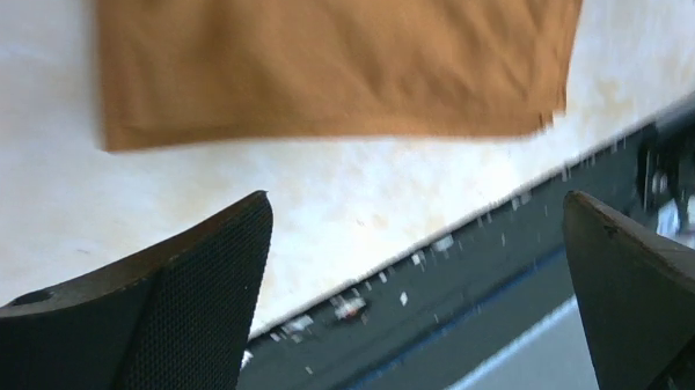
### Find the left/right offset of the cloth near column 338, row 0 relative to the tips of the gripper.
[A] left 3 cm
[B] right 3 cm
A

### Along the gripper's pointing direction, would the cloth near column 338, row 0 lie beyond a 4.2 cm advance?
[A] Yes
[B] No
A

